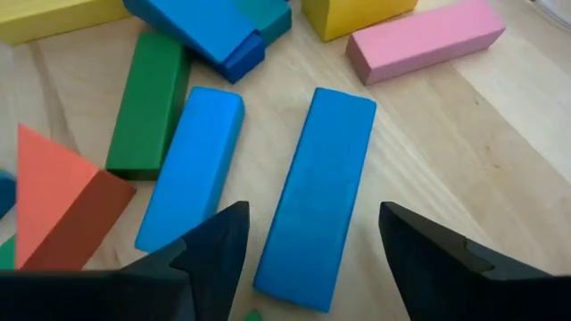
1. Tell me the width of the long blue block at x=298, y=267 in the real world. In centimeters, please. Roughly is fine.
Around 3cm.
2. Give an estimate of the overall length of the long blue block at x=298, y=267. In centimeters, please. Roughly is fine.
Around 9cm.
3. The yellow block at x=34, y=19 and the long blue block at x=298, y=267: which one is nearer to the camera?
The long blue block.
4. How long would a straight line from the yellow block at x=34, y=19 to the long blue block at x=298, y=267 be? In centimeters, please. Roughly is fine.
Around 19cm.
